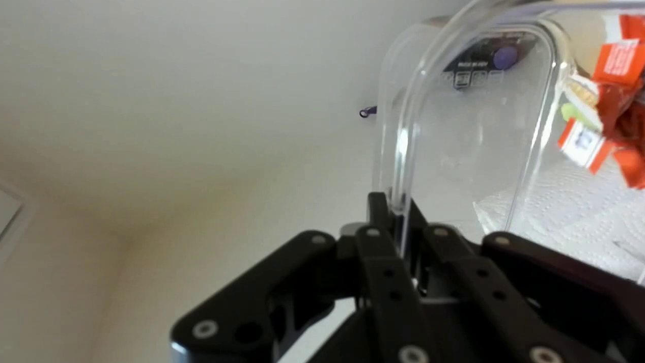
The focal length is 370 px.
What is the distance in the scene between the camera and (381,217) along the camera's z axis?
0.469ft

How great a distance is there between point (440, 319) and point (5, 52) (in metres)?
1.518

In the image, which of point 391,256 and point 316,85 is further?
point 316,85

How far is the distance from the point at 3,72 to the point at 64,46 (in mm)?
237

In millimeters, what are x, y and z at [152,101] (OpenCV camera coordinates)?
(-601, -286, 1330)

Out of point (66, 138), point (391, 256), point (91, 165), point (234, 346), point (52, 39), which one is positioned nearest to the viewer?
point (234, 346)

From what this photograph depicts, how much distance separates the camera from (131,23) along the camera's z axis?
1.138m

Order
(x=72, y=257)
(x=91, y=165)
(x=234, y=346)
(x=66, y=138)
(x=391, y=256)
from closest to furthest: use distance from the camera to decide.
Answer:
(x=234, y=346) < (x=391, y=256) < (x=66, y=138) < (x=91, y=165) < (x=72, y=257)

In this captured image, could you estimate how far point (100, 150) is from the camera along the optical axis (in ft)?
4.788

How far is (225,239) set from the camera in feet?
5.062

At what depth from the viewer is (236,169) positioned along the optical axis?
1612mm

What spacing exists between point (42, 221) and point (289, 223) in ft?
3.550

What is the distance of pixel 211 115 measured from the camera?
1.409m

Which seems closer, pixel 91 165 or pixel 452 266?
pixel 452 266

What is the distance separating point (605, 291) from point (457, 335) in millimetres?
44

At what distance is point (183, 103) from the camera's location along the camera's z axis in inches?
53.29

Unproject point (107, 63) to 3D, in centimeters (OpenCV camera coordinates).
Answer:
(-69.4, -38.1, 121.1)

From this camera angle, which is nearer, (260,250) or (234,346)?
(234,346)

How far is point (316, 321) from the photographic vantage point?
117 millimetres

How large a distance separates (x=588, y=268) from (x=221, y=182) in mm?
1635

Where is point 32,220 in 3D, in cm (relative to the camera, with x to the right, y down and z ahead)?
(-120.1, 16.1, 155.5)

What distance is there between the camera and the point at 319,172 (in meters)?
1.457

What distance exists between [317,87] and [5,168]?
4.140 ft
